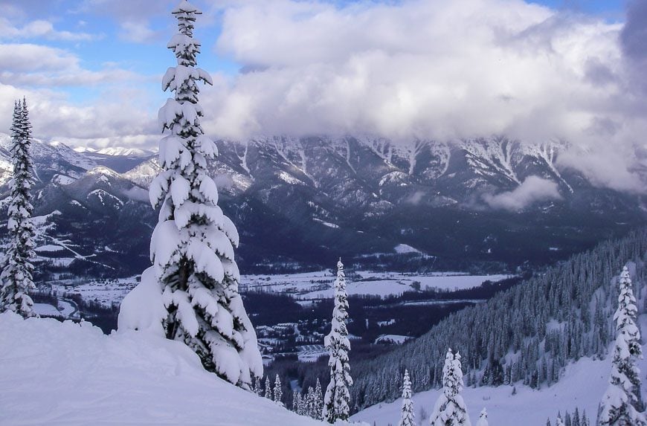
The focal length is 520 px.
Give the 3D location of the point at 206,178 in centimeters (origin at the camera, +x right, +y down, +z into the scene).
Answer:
(-424, -127, 1888)

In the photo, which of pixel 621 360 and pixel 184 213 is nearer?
pixel 184 213

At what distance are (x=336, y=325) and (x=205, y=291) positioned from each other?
20.6 meters

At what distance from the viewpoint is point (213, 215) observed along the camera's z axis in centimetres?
1856

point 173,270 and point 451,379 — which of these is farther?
point 451,379

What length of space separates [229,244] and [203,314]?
2.69 m

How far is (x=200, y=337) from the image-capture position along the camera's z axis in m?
18.8

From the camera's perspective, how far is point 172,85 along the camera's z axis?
19.3 metres

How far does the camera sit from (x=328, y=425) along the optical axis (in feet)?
44.3

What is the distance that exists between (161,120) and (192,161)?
1.87 m

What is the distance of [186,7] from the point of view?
19891mm

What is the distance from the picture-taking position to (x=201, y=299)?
1811cm

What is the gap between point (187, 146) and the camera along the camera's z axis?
758 inches

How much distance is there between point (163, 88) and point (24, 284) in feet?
72.4

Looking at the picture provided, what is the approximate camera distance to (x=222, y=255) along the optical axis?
750 inches

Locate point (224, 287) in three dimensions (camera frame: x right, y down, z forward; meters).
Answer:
(-3.65, 2.73, 19.14)

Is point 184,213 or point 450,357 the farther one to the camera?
point 450,357

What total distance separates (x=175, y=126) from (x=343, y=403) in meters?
25.9

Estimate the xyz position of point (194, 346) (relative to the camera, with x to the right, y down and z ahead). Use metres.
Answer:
(-4.52, 4.69, 18.27)

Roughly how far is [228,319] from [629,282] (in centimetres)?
2538

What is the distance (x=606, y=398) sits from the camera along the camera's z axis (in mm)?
33375
